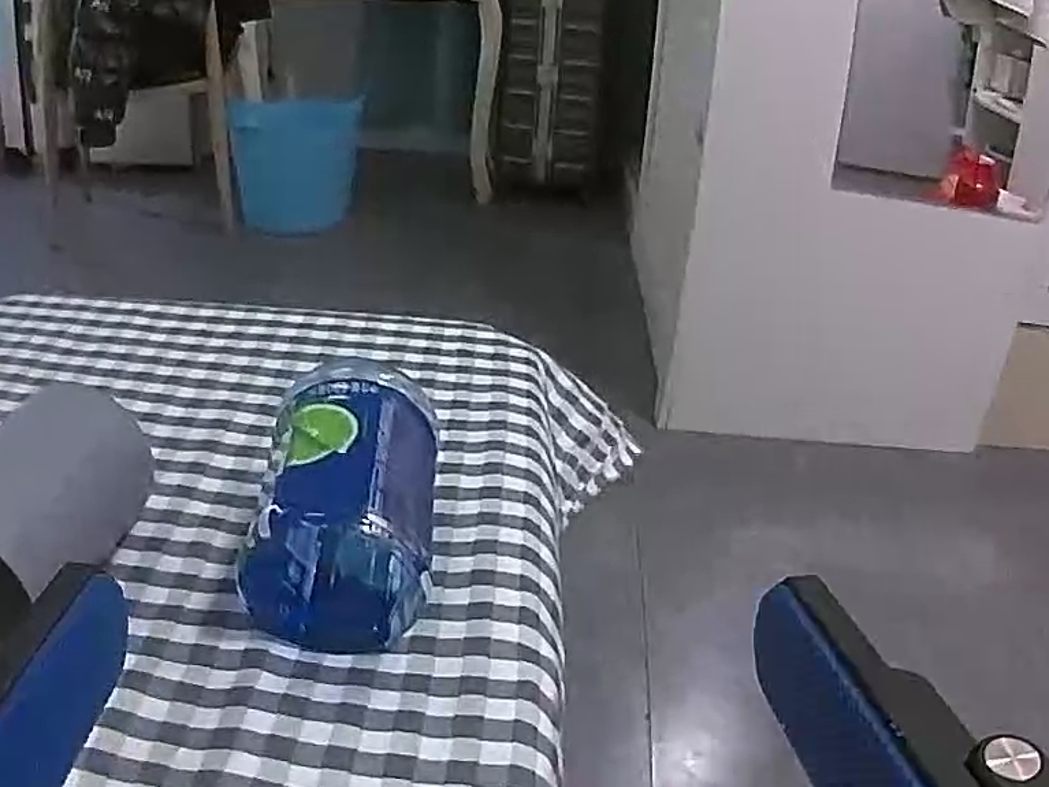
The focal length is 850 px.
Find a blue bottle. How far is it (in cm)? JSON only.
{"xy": [334, 561], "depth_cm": 27.2}
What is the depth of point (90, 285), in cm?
178.2
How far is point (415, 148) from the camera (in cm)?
275.0
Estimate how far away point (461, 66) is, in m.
2.568
